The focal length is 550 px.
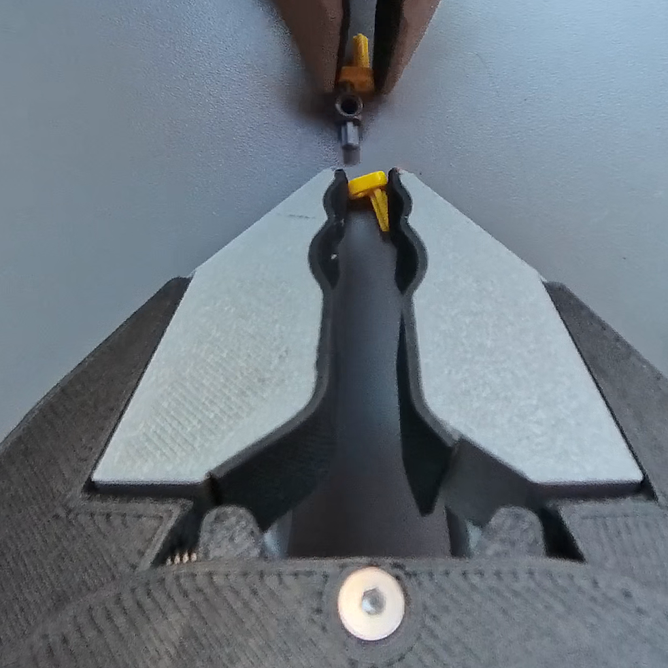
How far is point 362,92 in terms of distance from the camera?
151 millimetres

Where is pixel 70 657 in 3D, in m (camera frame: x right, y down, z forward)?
(-0.022, 0.026, 0.054)

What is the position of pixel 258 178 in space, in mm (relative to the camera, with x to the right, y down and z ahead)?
(-21, -46, 152)

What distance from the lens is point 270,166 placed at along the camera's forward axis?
15.2cm

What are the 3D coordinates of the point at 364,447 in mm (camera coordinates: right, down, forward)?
(8, 26, 147)

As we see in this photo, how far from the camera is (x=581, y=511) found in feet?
0.213

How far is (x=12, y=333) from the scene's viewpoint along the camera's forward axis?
0.153m

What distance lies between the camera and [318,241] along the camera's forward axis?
4.12 inches

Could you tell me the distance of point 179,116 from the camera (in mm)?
153

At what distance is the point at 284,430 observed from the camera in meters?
0.073

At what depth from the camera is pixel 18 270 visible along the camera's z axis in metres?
0.153

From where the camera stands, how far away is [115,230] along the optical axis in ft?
0.501
